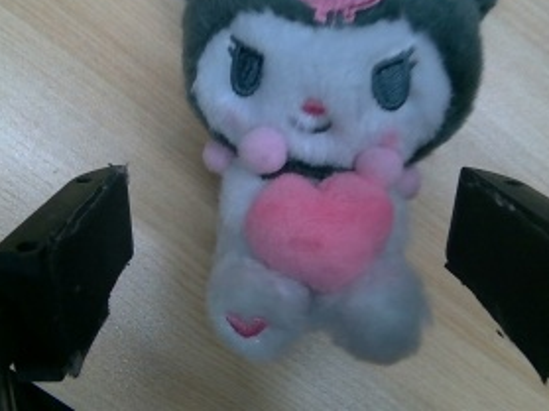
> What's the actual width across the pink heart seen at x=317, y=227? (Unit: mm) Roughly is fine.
27
